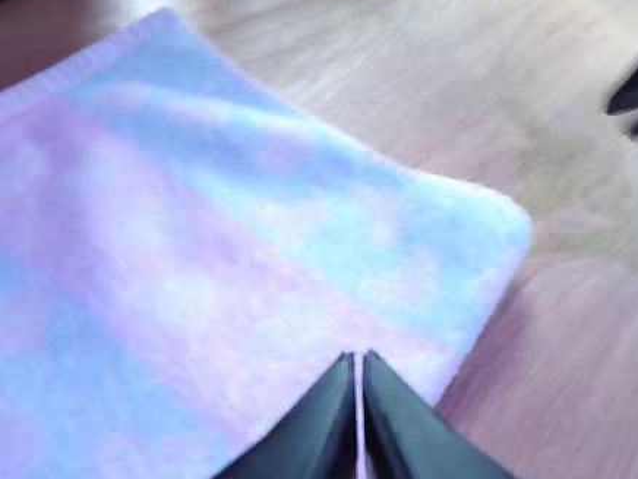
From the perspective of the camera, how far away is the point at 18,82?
34.5 cm

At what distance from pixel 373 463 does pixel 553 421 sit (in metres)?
0.165

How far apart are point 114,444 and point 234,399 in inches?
1.65

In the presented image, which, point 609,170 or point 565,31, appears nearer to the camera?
point 609,170

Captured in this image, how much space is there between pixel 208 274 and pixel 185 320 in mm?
25

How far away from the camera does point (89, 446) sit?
0.710 feet

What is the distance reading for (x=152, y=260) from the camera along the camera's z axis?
0.276 metres

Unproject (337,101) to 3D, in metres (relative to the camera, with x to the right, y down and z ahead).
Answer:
(0.011, -0.080, 0.383)

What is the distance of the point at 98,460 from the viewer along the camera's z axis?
0.214 m

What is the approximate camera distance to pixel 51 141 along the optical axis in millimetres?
317

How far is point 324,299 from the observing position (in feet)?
0.904

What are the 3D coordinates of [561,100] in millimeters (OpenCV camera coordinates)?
(155, -89, 420)

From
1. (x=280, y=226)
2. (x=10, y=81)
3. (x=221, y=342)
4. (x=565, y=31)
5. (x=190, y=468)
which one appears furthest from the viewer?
(x=565, y=31)

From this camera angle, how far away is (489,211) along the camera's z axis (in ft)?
1.090

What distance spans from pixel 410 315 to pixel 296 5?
0.890 feet

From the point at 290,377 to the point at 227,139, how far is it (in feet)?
0.470

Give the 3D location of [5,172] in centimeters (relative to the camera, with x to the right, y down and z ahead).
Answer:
(-13.8, -3.0, 29.7)

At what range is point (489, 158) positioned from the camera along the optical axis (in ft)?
1.196

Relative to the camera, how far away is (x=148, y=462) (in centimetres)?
21.6

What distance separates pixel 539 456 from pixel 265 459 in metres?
0.181

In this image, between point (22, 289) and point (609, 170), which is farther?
point (609, 170)

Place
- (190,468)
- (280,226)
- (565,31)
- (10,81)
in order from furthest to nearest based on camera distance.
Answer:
(565,31) → (10,81) → (280,226) → (190,468)

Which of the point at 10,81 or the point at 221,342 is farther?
the point at 10,81
